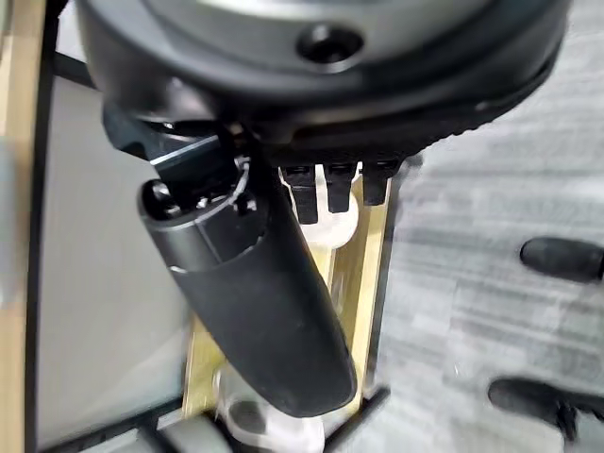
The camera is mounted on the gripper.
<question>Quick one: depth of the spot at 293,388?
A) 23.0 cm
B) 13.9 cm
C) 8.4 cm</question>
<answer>C)</answer>
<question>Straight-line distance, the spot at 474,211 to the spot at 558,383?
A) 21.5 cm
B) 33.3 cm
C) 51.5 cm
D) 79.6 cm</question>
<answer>B)</answer>
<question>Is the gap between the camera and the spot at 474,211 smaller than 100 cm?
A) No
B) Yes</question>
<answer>B)</answer>
